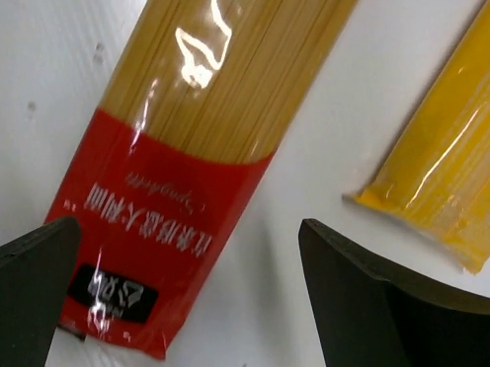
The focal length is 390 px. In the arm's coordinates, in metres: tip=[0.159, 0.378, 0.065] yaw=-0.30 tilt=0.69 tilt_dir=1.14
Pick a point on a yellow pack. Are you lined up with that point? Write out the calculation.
Yellow pack: at (443, 181)
Spot straight below the gripper: (183, 208)
Error right in the picture: about 0.126 m
Error up in the picture: about 0.011 m
Picture right, in the arm's axes = (cos(yaw), sin(yaw)) = (cos(-0.30), sin(-0.30)) = (0.955, -0.296)
Picture up, in the arm's axes = (-sin(yaw), cos(yaw)) = (0.296, 0.955)
Move = error right * picture right + error up * picture up = 0.126 * (0.955, -0.296) + 0.011 * (0.296, 0.955) = (0.124, -0.027) m
Target = tip + move = (0.159, 0.378) + (0.124, -0.027) = (0.283, 0.351) m
Distance to move = sqrt(0.124^2 + (-0.027)^2) = 0.127 m
Lined up (within 0.02 m)? 0.127 >= 0.02, so no
